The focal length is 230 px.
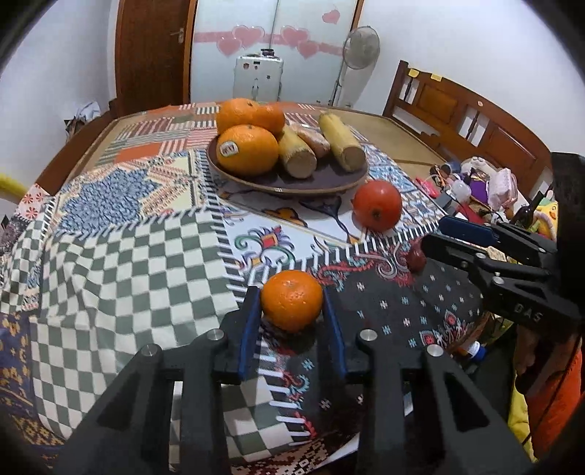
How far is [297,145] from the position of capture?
0.218 meters

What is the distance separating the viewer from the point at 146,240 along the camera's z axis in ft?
0.527

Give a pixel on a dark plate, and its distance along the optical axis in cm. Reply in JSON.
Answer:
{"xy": [329, 181], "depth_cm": 23.8}

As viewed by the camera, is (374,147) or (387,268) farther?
(374,147)

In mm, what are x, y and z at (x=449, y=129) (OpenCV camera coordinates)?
(965, -657, 1023)

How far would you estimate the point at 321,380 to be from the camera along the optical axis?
0.108 metres

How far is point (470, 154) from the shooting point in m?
0.934

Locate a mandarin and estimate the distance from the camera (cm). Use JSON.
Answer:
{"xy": [291, 300], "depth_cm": 10.8}

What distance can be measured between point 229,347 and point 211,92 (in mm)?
2173

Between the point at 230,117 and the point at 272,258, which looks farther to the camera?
the point at 230,117

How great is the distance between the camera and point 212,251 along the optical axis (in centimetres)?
16.4

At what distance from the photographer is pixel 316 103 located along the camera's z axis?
2010mm

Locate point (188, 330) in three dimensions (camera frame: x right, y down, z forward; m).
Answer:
(-0.064, 0.058, 0.118)

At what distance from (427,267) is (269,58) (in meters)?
1.786

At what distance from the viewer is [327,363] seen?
0.383 feet

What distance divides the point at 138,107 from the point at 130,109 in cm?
11.1

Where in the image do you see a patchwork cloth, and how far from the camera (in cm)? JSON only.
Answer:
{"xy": [121, 227], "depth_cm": 16.5}

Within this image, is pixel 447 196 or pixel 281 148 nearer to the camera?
pixel 281 148

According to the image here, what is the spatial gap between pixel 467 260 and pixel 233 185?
0.221m

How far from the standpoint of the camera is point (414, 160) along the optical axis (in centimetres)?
92.9
